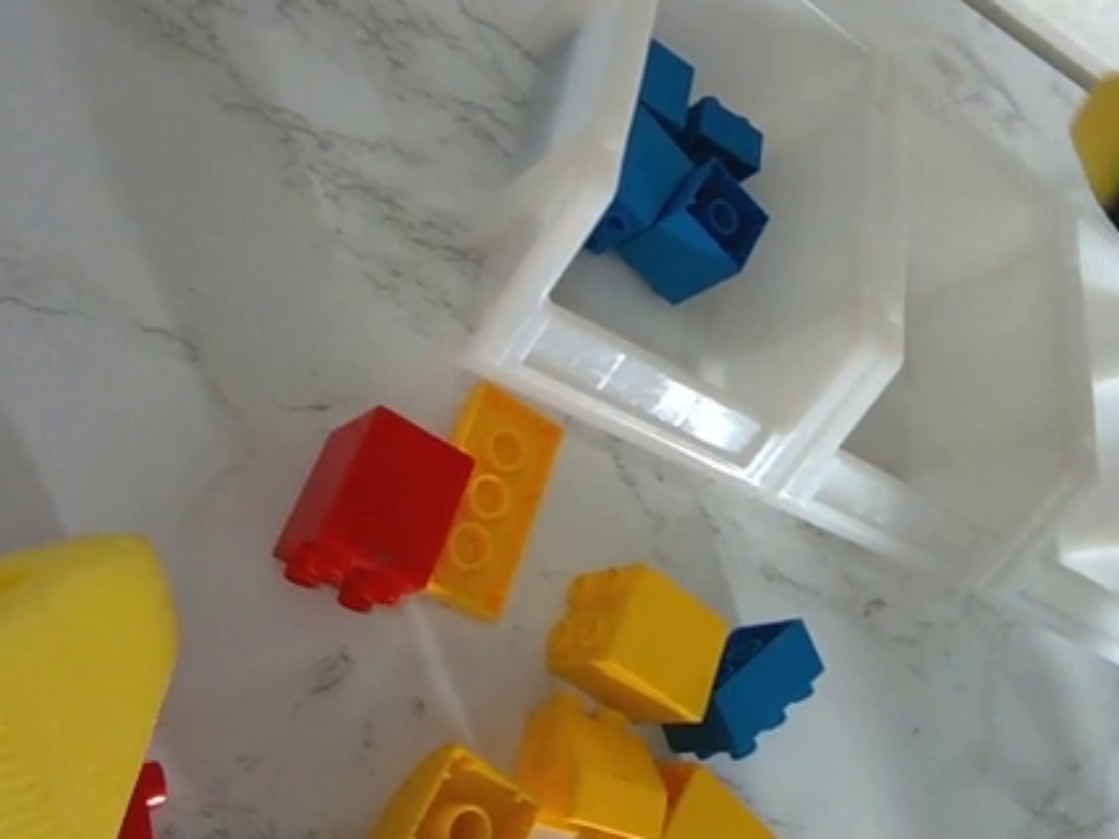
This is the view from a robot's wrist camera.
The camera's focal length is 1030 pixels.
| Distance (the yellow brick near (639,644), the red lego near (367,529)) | 89 mm. |
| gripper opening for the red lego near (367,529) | 39 mm. |
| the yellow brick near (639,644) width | 49 mm. |
